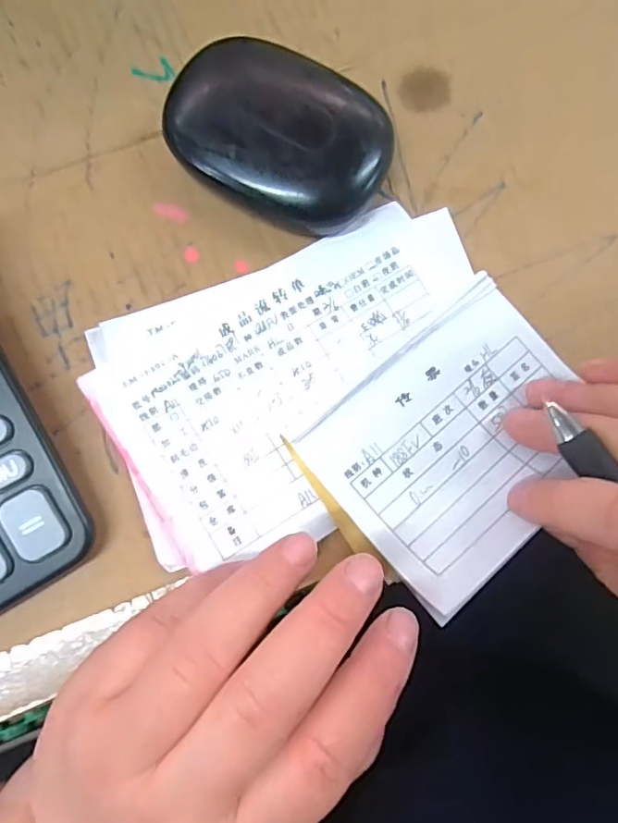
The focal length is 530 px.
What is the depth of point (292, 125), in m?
0.20
